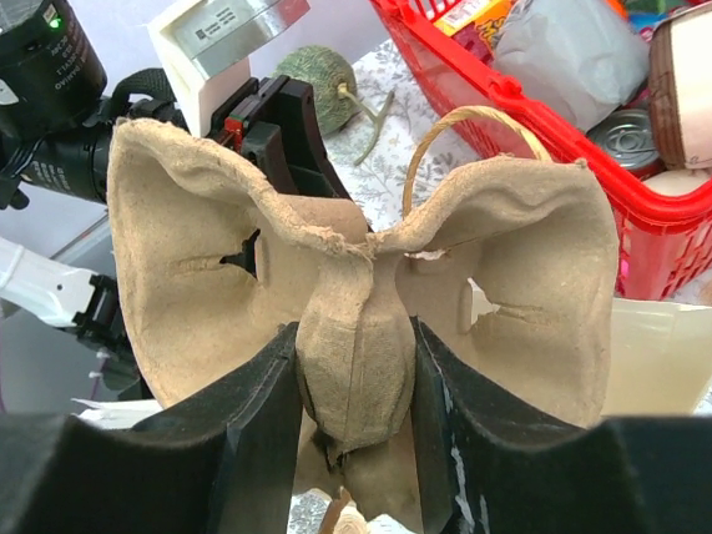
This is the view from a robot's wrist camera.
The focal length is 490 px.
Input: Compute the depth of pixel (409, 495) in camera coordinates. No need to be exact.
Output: 138 mm
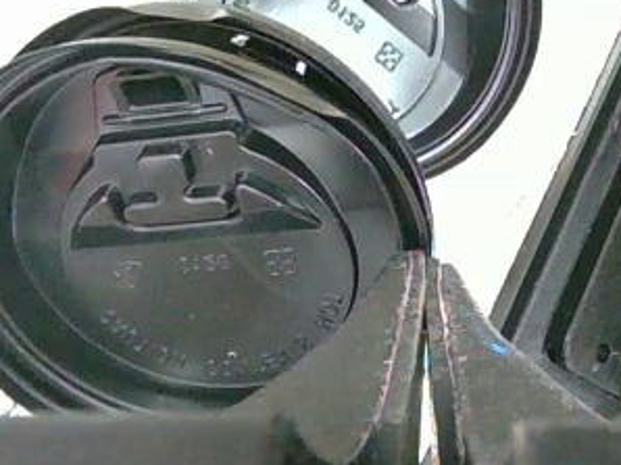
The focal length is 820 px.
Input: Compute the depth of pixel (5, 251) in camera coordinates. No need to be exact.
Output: 156 mm
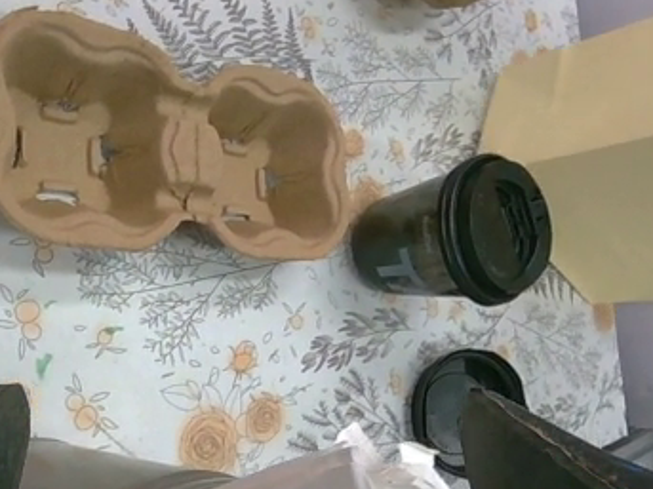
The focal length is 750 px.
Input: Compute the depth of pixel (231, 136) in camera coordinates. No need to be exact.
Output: 439 mm
